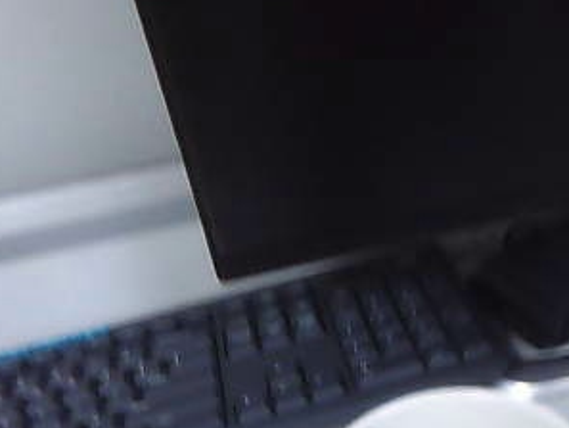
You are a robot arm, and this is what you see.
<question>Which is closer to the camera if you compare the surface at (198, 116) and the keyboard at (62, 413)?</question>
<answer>surface at (198, 116)</answer>
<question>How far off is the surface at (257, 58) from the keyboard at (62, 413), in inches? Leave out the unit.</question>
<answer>8.6</answer>
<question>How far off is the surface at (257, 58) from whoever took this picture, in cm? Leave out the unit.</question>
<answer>40.1</answer>
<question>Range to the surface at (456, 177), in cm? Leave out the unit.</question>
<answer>43.5</answer>
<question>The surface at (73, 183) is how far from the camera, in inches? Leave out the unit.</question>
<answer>21.0</answer>
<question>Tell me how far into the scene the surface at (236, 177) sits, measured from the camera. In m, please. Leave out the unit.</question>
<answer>0.427</answer>
